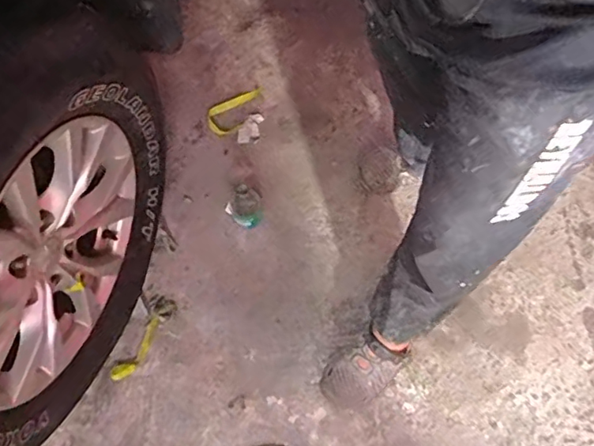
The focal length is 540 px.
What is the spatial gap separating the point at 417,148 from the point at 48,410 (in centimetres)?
89.6

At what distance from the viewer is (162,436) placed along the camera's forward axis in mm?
1119

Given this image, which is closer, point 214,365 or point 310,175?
point 214,365

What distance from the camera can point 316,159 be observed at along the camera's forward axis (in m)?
1.35

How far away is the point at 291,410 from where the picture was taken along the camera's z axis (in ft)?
3.75

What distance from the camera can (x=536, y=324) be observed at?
4.023 ft

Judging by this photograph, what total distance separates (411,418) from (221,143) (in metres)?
0.77

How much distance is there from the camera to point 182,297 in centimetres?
122.8

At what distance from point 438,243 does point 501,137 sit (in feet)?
0.67

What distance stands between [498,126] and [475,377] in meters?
0.78

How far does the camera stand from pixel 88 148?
0.85 metres

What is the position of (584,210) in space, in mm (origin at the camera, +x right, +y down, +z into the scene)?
(693, -30, 1303)

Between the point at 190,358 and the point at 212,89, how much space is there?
682 mm

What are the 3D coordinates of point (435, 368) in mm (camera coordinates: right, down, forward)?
(301, 317, 1173)

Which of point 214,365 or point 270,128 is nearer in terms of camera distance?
point 214,365

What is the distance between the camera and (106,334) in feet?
3.66

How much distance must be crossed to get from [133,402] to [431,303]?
663 mm

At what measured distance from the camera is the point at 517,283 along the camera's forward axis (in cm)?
122.0

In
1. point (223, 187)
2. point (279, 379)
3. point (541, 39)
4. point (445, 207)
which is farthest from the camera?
point (223, 187)

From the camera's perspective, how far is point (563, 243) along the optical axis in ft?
4.14

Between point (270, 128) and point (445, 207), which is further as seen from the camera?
point (270, 128)

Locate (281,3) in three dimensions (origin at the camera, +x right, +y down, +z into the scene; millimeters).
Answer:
(-43, -619, 1524)

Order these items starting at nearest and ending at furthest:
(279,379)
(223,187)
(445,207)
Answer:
1. (445,207)
2. (279,379)
3. (223,187)
